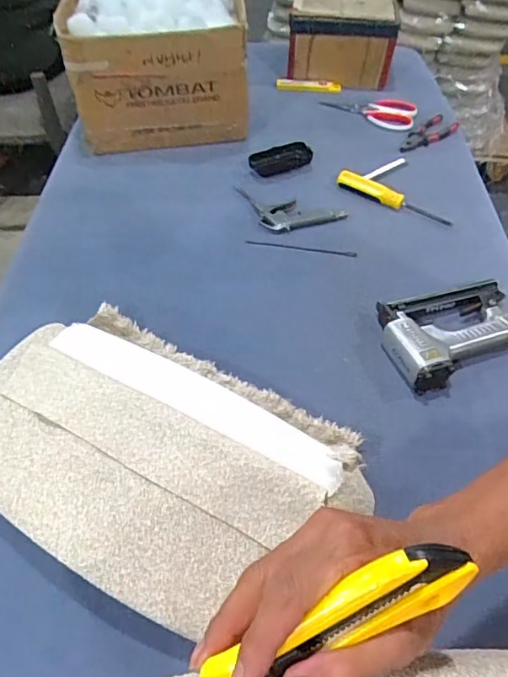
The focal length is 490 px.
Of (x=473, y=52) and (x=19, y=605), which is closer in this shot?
(x=19, y=605)

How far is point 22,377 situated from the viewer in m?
0.538

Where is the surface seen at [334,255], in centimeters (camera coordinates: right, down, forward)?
(12.0, -12.3, 74.9)

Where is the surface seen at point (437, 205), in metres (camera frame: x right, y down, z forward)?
(0.300, -0.218, 0.830)

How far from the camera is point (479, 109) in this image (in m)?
1.888

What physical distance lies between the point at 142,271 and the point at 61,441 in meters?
0.324

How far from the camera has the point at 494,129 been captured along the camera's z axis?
6.504 feet

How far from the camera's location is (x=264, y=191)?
32.83 inches

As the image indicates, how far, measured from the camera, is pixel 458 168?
894 mm

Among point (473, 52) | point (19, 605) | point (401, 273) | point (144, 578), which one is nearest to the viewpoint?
point (144, 578)

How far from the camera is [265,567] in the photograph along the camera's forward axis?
0.255 meters

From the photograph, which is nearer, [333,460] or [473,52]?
[333,460]

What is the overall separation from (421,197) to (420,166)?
98mm

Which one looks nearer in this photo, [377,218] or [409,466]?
[409,466]

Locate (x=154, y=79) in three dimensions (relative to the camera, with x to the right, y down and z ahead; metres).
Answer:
(-0.167, -0.433, 0.839)

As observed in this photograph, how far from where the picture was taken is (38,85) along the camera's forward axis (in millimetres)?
1626

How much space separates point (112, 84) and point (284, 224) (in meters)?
0.382

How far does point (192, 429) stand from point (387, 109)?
81.8 cm

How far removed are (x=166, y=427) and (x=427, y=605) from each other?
29.8cm

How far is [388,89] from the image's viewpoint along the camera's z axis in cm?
105.0

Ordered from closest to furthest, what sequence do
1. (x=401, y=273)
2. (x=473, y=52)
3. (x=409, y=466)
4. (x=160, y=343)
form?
(x=409, y=466) < (x=160, y=343) < (x=401, y=273) < (x=473, y=52)

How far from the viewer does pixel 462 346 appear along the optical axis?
2.033ft

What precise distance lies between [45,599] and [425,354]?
1.552 ft
